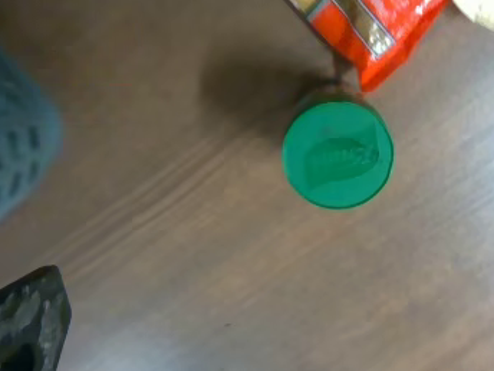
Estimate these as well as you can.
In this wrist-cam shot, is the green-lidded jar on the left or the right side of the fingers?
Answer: Right.
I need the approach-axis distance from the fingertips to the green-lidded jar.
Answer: 16.6 centimetres.
